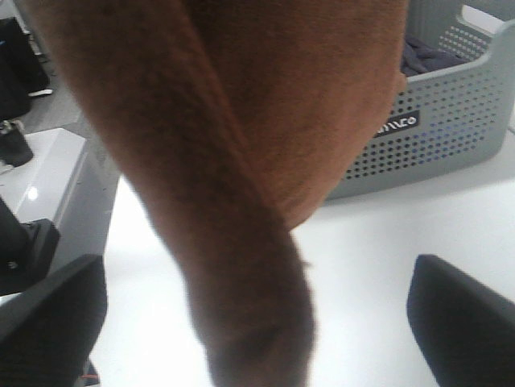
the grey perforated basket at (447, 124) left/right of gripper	right
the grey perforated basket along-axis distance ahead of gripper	35 cm
